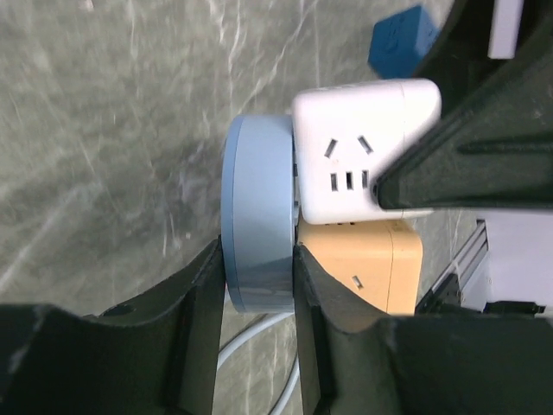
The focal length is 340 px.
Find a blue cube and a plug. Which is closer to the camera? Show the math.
Blue cube: at (403, 36), depth: about 37.2 cm
Plug: at (352, 129), depth: about 13.0 cm
Comparison: 13.0 < 37.2
Answer: plug
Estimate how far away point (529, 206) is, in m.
0.124
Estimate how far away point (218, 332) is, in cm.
12.5
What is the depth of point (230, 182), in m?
0.132
